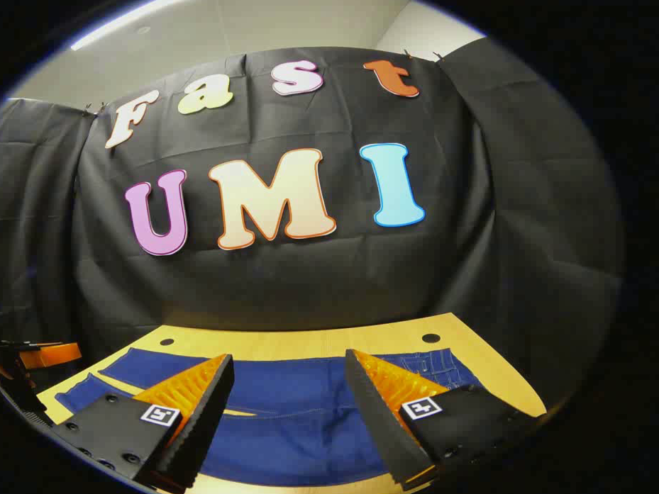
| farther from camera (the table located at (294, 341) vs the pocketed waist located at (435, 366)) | the table |
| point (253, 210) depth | 0.64m |
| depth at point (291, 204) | 0.66m |
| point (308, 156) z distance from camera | 0.66m |
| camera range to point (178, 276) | 0.62m |
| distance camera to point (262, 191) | 0.64m |
